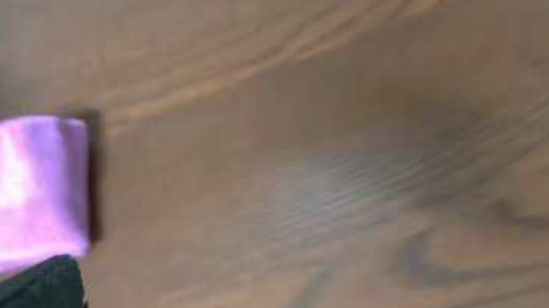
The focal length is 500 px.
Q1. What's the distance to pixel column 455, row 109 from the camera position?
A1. 37.5 centimeters

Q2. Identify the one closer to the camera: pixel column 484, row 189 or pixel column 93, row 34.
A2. pixel column 484, row 189

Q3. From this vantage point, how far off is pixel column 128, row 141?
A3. 44.1 centimeters

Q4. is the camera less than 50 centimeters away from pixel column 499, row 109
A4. yes

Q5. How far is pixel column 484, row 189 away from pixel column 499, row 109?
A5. 6.8 centimeters

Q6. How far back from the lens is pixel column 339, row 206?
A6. 36.7 centimeters

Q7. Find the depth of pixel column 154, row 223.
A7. 40.1 centimeters

